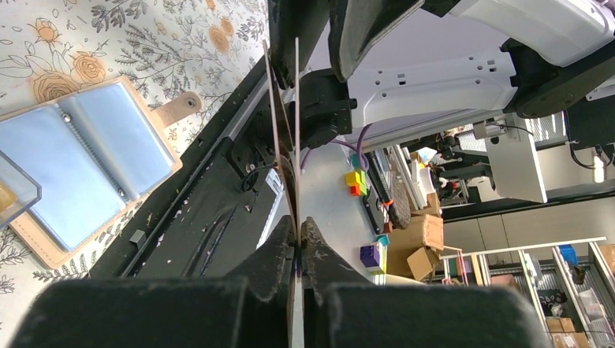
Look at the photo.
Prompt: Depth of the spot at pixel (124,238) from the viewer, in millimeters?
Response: 288 millimeters.

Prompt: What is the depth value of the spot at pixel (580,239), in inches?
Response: 147 inches.

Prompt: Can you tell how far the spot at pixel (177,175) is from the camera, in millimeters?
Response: 360 millimeters.

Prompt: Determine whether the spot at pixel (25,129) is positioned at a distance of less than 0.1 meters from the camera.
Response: Nope.

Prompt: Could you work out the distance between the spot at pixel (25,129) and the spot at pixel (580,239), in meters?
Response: 4.79 meters.

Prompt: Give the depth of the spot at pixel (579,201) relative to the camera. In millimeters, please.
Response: 4097 millimeters.

